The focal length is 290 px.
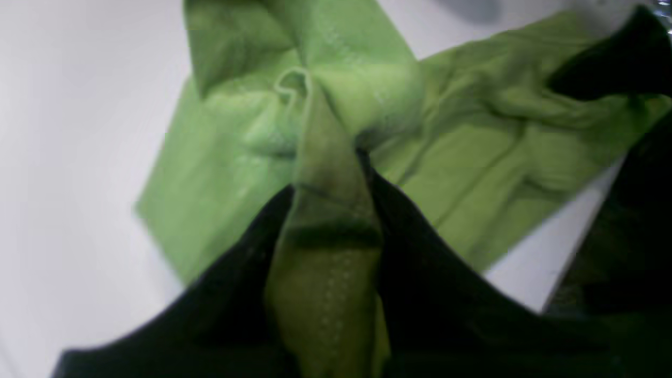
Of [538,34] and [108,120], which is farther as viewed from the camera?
[538,34]

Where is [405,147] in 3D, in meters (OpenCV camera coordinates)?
(0.057, -0.034, 0.236)

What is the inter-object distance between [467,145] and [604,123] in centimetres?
14.5

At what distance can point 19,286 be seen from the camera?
6.76 inches

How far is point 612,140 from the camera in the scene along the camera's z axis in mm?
266

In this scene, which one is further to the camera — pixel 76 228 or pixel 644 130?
pixel 644 130

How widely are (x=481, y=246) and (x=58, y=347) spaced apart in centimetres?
27.8

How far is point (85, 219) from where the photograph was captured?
0.190 m

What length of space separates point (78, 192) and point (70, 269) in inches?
1.98

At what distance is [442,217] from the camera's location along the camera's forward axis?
0.219m

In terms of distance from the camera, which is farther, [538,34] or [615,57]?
[538,34]

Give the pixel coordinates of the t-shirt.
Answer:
[325,247]

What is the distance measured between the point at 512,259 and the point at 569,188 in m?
0.083

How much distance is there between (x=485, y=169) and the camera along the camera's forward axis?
9.51 inches

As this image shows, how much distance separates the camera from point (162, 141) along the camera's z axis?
0.700ft

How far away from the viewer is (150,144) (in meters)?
0.212

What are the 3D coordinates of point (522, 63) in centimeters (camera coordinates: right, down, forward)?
(17.3, -11.6, 26.5)

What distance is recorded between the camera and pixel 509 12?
1.117 feet
